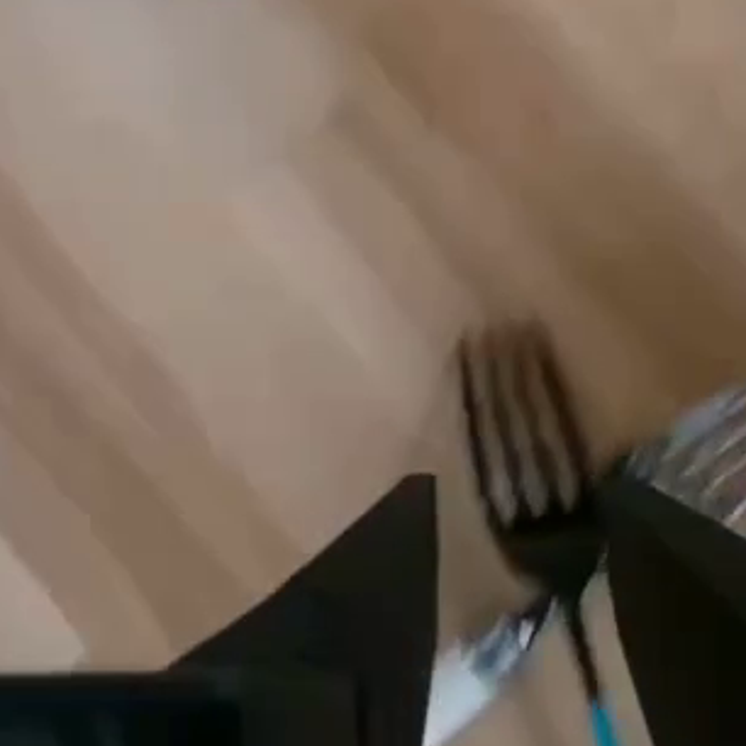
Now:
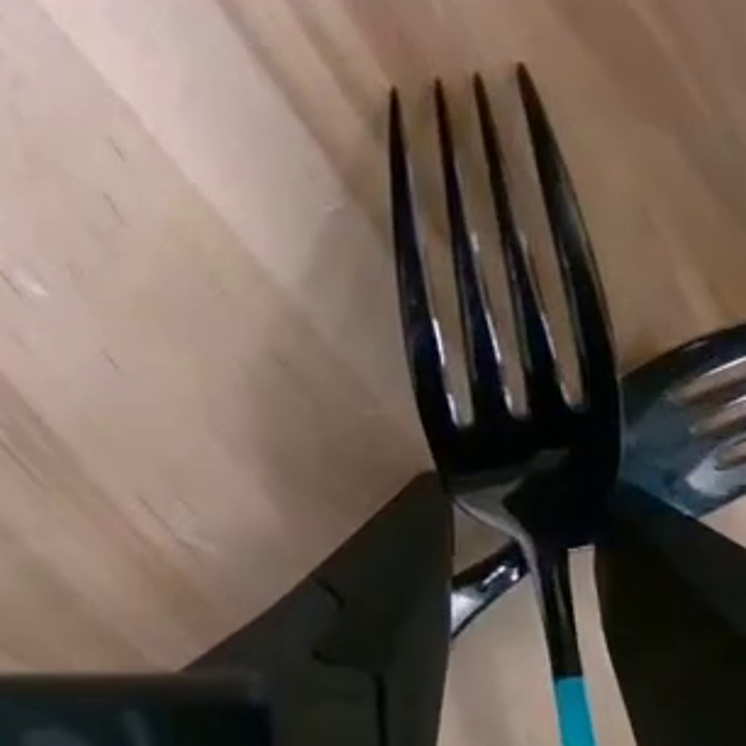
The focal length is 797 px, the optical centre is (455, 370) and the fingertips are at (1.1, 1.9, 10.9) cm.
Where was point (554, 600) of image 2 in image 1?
[581, 632]
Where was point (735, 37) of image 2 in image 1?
[670, 279]
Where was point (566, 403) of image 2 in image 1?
[565, 511]
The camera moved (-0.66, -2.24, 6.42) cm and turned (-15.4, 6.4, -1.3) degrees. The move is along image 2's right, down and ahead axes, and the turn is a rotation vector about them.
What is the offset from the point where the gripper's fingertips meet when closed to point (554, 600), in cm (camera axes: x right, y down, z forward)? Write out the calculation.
Match in image 1: (581, 632)
Lens distortion: small
Corrected for the turn = (581, 632) rotated by (15.4, -6.4, 1.3) degrees = (483, 409)
Disparity in y = 409 − 600 = -191 px
Pixels from centre = 409 − 370 = 39 px
Depth = (focal length × move down − pixels from centre × move ahead) ÷ disparity = (797 × (-2.24) − 39 × 6.42) ÷ (-191) = (-1785.28 − 250.38) ÷ (-191) = -2035.66 ÷ (-191) = 10.7 cm
Right of the camera = (x − centre x) × depth ÷ focal length = (554 − 455) × 10.7 ÷ 797 = 1.3 cm
Down from the camera = (y − centre y) × depth ÷ focal length = (600 − 370) × 10.7 ÷ 797 = 3.1 cm
Offset = (right, down, depth) − fingertips = (1.3, 3.1, 10.7) − (1.1, 1.9, 10.9) = (0.2, 1.2, -0.2) cm
Would the fingertips close on that exact spot? maybe
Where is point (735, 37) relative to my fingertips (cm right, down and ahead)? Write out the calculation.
Match in image 1: (670, 279)
Lens distortion: small
Corrected for the turn = (670, 279) rotated by (15.4, -6.4, 1.3) degrees = (592, 59)
Disparity in x = 592 − 735 = -143 px
Pixels from centre = 592 − 455 = 137 px
Depth = (focal length × move right − pixels from centre × move ahead) ÷ disparity = (797 × (-0.66) − 137 × 6.42) ÷ (-143) = (-526.02 − 879.54) ÷ (-143) = -1405.56 ÷ (-143) = 9.8 cm
Right of the camera = (x − centre x) × depth ÷ focal length = (735 − 455) × 9.8 ÷ 797 = 3.4 cm
Down from the camera = (y − centre y) × depth ÷ focal length = (37 − 370) × 9.8 ÷ 797 = -4.1 cm
Offset = (right, down, depth) − fingertips = (3.4, -4.1, 9.8) − (1.1, 1.9, 10.9) = (2.3, -6.0, -1.1) cm
Would the fingertips close on that exact spot? no
